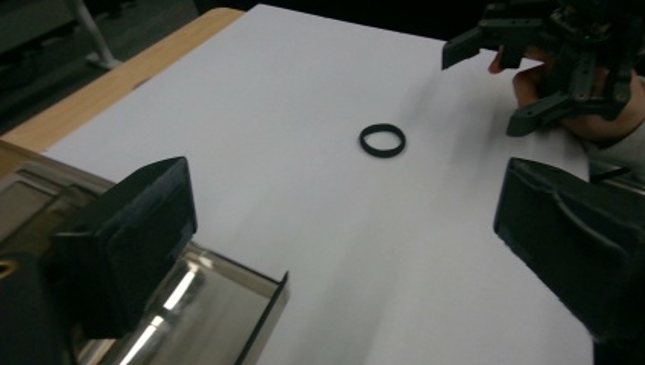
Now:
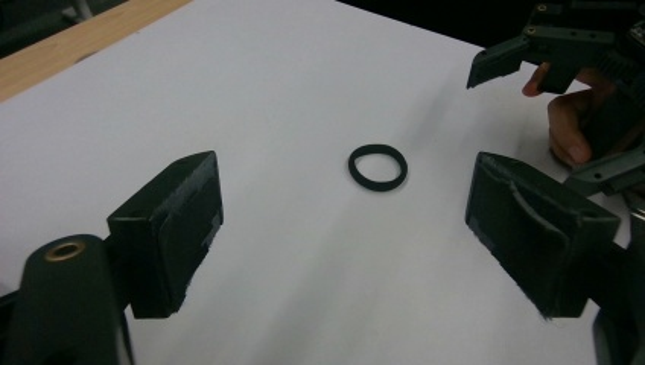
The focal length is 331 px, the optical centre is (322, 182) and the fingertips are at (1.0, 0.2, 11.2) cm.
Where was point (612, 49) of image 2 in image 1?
[541, 30]
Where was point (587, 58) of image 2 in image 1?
[527, 39]
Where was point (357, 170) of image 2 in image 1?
[367, 143]
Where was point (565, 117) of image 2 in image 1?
[525, 87]
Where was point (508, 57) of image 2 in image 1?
[468, 43]
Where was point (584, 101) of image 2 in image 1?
[539, 73]
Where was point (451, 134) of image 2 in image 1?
[439, 111]
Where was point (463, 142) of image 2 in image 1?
[450, 116]
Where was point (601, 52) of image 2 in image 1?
[535, 33]
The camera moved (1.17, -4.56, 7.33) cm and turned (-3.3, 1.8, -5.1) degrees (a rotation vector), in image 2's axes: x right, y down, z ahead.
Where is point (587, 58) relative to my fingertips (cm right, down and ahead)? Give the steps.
In image 1: (527, 39)
Lens distortion: small
Corrected for the turn = (527, 39) rotated by (3.3, -1.8, 5.1) degrees = (531, 38)
Shift in x = 531 - 587 = -56 px
Pixels from centre = 531 - 322 = 209 px
Depth = (focal length · move right - pixels from centre · move ahead) / shift = (331 · 1.17 - 209 · 7.33) / (-56) = (387.27 - 1531.97) / (-56) = -1144.7 / (-56) = 20.4 cm
Right of the camera ≈ 16.5 cm
Down from the camera ≈ -7.7 cm
Offset = (right, down, depth) - fingertips = (16.5, -7.7, 20.4) - (1.0, 0.2, 11.2) = (15.5, -7.9, 9.2) cm
Between the fingers? no
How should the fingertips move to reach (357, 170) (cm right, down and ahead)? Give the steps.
In image 1: (367, 143)
Lens distortion: small
Corrected for the turn = (367, 143) rotated by (3.3, -1.8, 5.1) degrees = (361, 127)
Shift in y = 127 - 170 = -43 px
Pixels from centre = 127 - 182 = -55 px
Depth = (focal length · move down - pixels from centre · move ahead) / shift = (331 · (-4.56) - (-55) · 7.33) / (-43) = (-1509.36 - (-403.15)) / (-43) = -1106.21 / (-43) = 25.7 cm
Right of the camera = (x - centre x) · depth / focal length = (357 - 322) · 25.7 / 331 = 2.7 cm
Down from the camera = (y - centre y) · depth / focal length = (170 - 182) · 25.7 / 331 = -0.9 cm
Offset = (right, down, depth) - fingertips = (2.7, -0.9, 25.7) - (1.0, 0.2, 11.2) = (1.7, -1.1, 14.5) cm
Between the fingers? no
